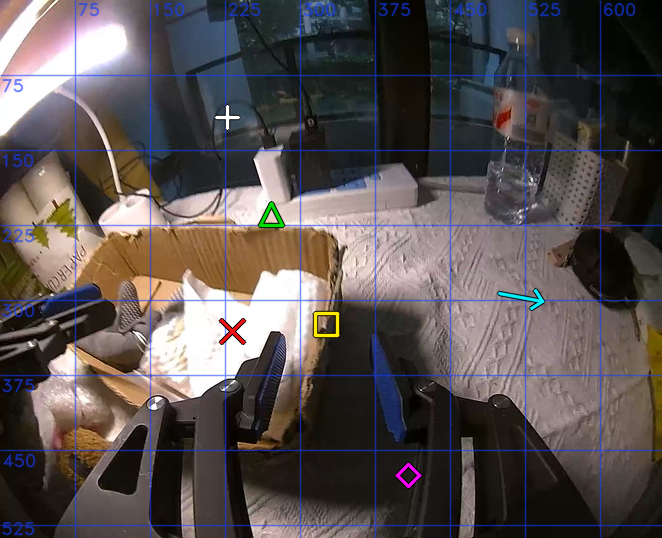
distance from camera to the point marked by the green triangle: 11.1 inches
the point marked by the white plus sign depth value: 13.7 inches
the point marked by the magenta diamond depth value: 4.2 inches
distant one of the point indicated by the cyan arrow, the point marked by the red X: the point indicated by the cyan arrow
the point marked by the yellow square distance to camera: 4.4 inches
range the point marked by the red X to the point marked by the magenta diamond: 5.3 inches
